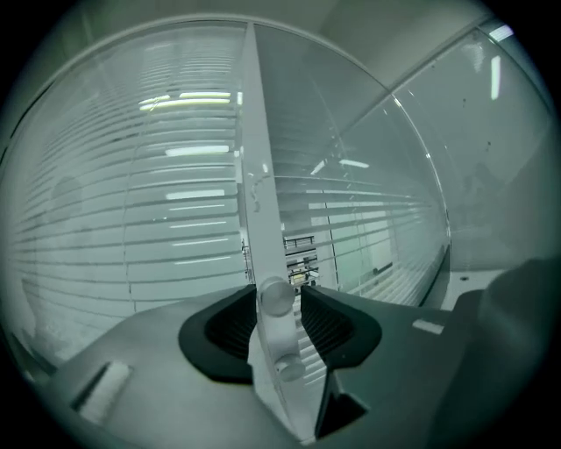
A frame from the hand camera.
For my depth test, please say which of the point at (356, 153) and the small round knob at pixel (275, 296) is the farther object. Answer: the point at (356, 153)
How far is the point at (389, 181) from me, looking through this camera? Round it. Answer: 0.28 m
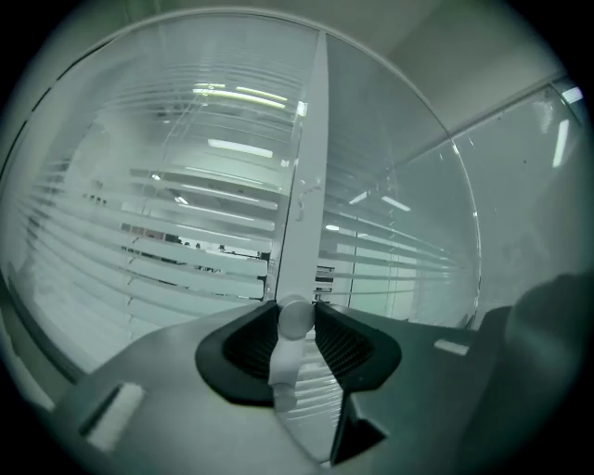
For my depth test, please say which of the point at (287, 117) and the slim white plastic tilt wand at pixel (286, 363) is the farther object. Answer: the point at (287, 117)
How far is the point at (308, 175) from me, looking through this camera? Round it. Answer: 0.13 m
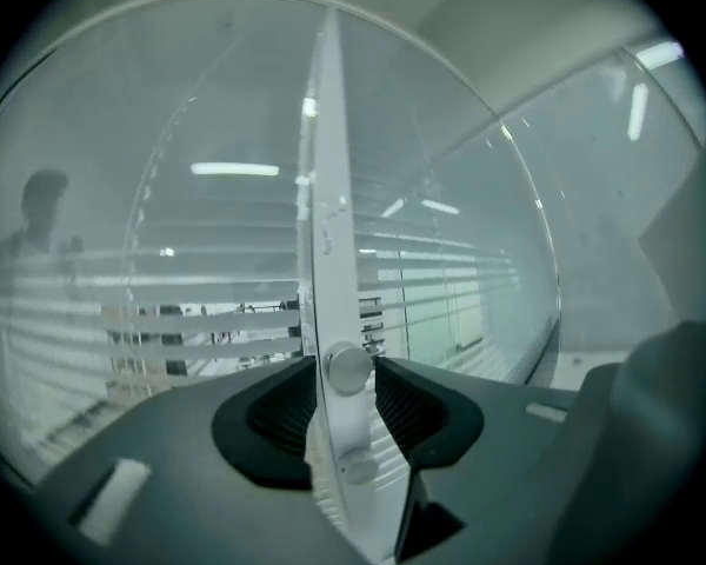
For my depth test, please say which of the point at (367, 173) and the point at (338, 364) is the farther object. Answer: the point at (367, 173)
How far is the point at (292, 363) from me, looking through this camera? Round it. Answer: 0.10 m
